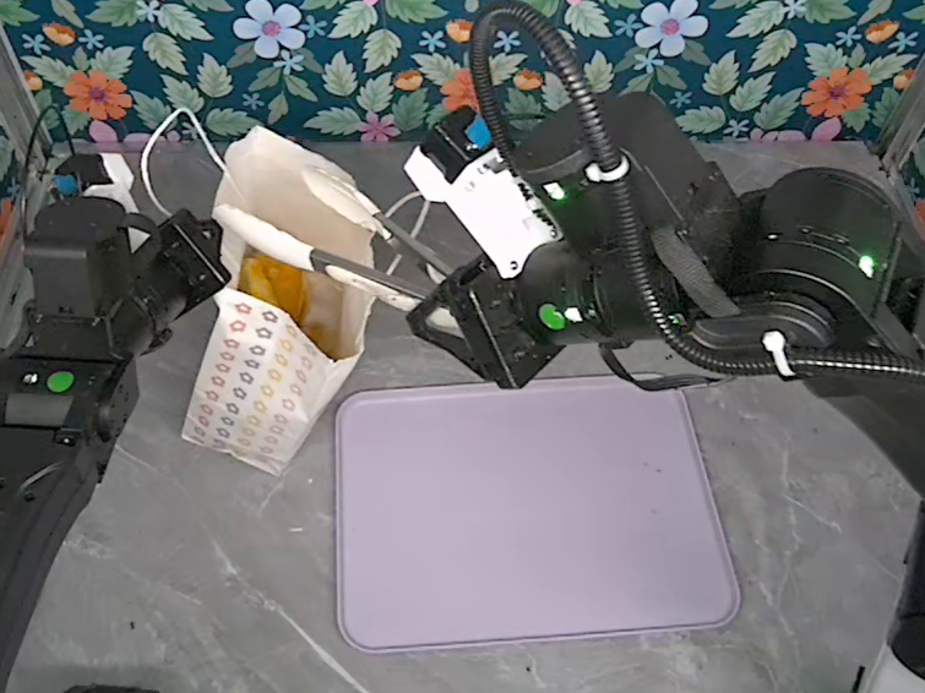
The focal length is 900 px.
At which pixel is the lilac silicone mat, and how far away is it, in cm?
(522, 509), 90.8 cm
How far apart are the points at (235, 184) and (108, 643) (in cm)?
44.8
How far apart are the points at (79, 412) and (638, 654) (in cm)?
58.1
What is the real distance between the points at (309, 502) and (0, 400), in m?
0.444
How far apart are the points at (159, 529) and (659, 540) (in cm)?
50.5
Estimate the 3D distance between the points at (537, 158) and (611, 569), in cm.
60.3
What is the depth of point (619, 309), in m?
0.436
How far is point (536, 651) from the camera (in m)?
0.829
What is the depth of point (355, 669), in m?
0.827
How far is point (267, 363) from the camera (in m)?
0.793
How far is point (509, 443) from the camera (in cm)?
94.8
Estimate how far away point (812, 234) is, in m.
0.368
